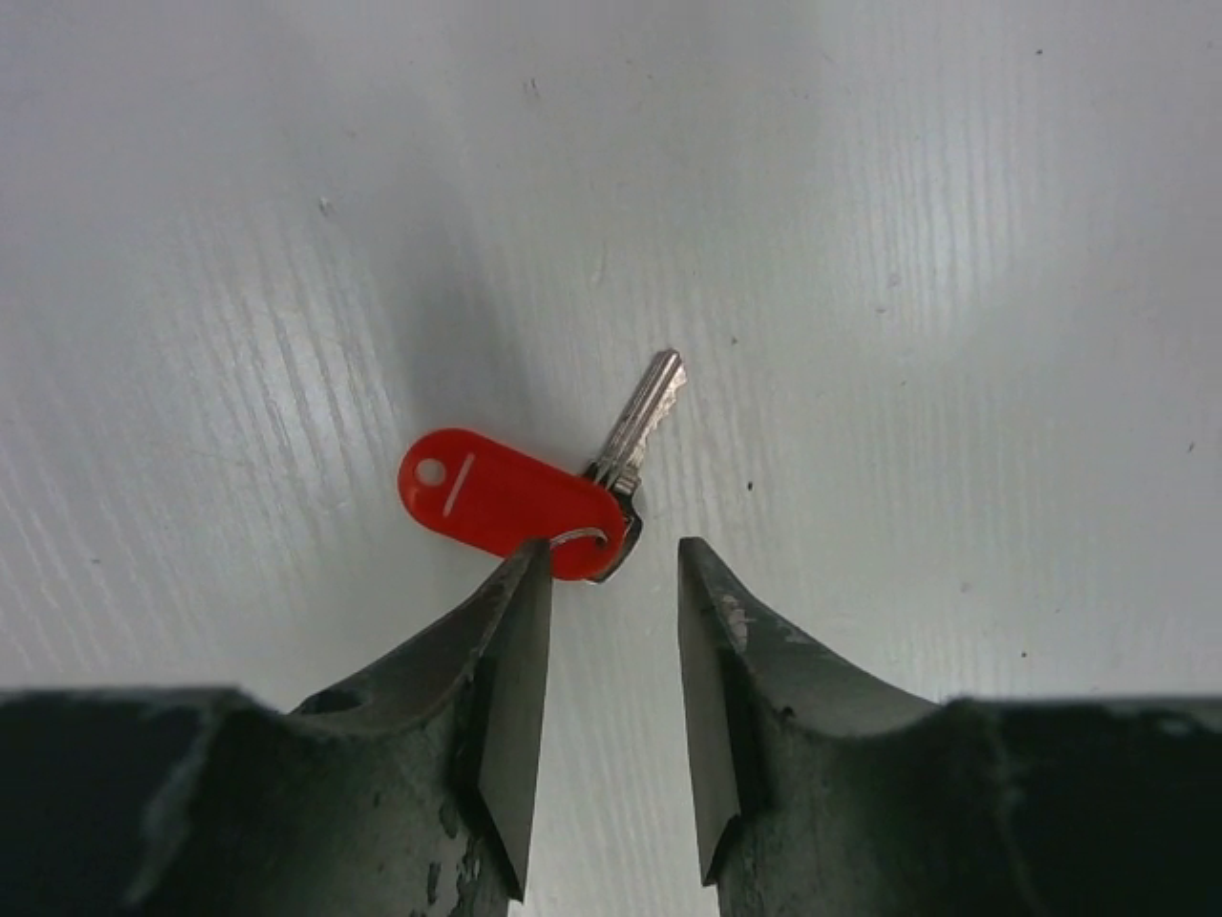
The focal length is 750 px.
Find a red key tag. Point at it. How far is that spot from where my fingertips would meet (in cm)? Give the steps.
Where the fingertips would meet: at (610, 553), depth ≈ 14.9 cm
Red key tag: at (468, 488), depth ≈ 14.9 cm
Ahead = object depth - fingertip depth = 14.9 - 14.9 = 0.0 cm
Right of the fingertips ≈ -2.8 cm
Down from the fingertips ≈ -1.3 cm
Straight-line distance = sqrt(ahead^2 + right^2 + down^2) = sqrt(0.0^2 + (-2.8)^2 + (-1.3)^2) = 3.1 cm
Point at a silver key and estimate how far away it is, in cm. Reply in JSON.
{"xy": [613, 469], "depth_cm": 15.9}
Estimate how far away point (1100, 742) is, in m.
0.03
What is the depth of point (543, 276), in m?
0.15
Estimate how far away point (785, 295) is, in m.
0.16
